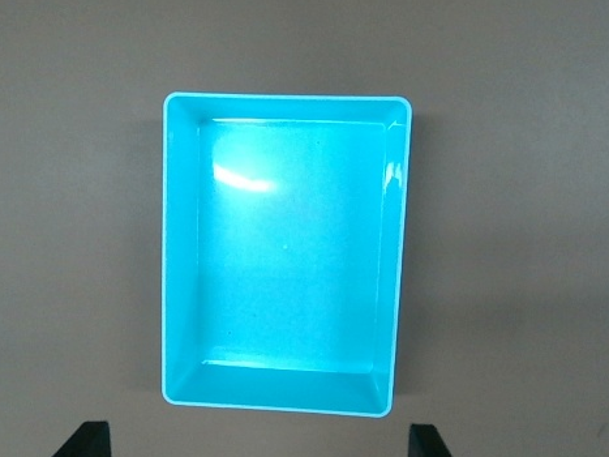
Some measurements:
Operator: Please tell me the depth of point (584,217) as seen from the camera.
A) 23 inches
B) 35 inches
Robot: A) 23 inches
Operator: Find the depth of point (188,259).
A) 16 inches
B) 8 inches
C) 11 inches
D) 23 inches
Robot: D) 23 inches
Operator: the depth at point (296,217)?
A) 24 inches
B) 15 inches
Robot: A) 24 inches
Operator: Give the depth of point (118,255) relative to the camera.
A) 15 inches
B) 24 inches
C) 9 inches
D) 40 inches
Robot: B) 24 inches
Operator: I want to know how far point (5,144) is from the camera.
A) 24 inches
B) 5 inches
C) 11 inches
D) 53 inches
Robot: A) 24 inches
